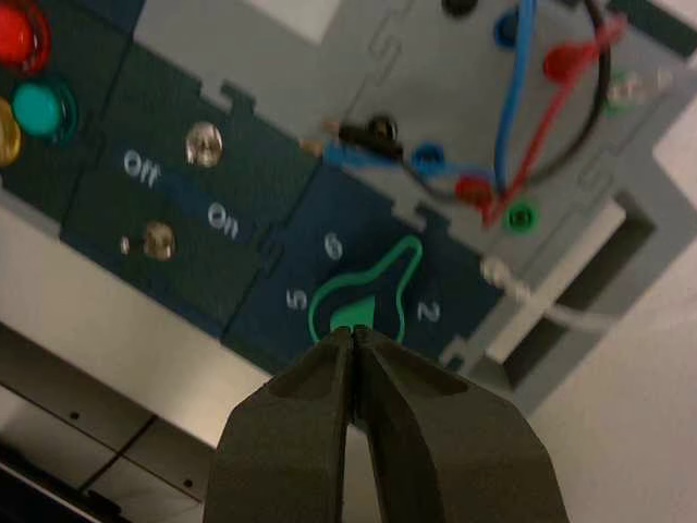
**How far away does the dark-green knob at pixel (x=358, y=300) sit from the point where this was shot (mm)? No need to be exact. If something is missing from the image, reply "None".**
About 208 mm

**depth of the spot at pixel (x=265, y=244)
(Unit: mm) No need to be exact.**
About 218 mm

